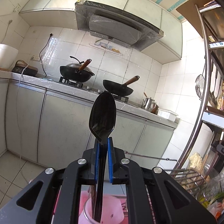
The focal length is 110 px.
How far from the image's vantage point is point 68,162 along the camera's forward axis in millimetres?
750

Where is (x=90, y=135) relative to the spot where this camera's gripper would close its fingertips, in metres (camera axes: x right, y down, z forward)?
(-0.142, 0.136, 0.612)

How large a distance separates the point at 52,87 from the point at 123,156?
684 millimetres

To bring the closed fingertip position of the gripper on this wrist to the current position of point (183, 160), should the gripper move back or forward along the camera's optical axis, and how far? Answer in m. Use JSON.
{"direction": "forward", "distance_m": 0.249}

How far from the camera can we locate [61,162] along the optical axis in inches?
29.01

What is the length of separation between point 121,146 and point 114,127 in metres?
0.179

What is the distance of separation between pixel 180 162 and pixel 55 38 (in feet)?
5.468

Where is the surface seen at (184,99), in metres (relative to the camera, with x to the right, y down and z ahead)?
(0.736, -0.130, 0.882)

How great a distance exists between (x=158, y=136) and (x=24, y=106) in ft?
3.708

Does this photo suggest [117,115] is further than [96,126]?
Yes

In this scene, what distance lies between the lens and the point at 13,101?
0.546 metres

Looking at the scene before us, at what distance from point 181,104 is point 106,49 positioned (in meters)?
1.066

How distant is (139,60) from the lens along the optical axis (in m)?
1.273

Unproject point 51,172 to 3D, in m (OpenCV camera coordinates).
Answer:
(-0.043, 0.044, 0.058)

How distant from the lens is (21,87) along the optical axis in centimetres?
54.7

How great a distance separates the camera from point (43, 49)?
3.140 feet

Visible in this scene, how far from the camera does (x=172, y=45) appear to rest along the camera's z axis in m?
0.900

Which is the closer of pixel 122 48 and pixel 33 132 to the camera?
pixel 33 132

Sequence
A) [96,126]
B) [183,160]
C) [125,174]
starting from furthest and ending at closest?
1. [183,160]
2. [96,126]
3. [125,174]

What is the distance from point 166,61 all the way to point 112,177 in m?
1.565

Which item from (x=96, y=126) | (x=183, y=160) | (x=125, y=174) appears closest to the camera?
(x=125, y=174)

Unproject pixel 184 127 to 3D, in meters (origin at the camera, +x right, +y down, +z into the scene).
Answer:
(0.676, 0.143, 0.812)

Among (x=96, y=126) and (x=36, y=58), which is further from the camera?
(x=36, y=58)

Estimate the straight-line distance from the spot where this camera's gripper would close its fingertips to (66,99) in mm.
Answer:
609

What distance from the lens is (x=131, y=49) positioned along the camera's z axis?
121.8 cm

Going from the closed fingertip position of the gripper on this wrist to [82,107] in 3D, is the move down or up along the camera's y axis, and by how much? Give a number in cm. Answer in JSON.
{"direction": "up", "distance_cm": 6.9}

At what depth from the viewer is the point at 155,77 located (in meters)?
1.370
